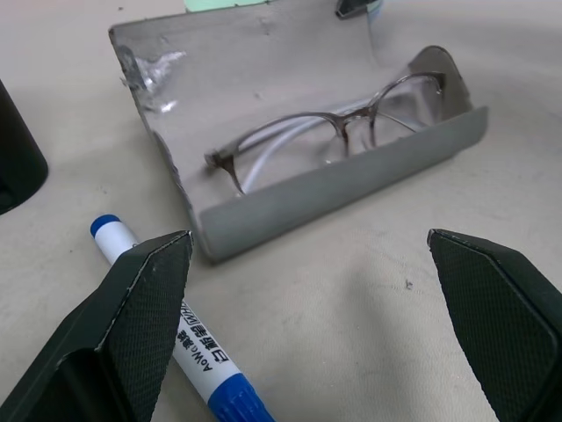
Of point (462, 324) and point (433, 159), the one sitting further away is point (433, 159).
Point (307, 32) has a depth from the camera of 21.4 cm.
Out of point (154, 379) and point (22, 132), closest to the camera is point (154, 379).
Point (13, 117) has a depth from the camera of 15.7 cm.
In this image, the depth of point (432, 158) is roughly 17.1 cm.
